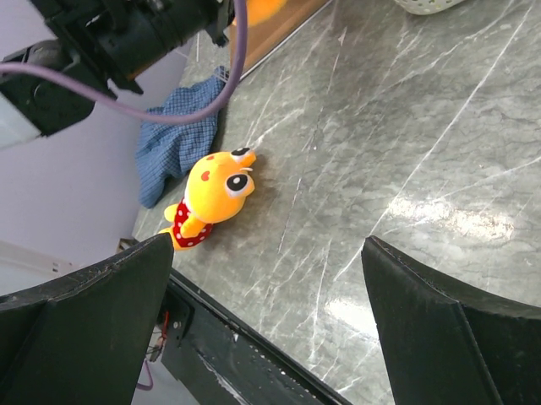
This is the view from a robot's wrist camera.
the spot at pixel (417, 172) z distance from camera	33 cm.
sensor-to-spot at pixel (113, 332) distance	10 cm.
the spot at pixel (364, 153) observed depth	38 cm.
the spot at pixel (65, 251) depth	75 cm.
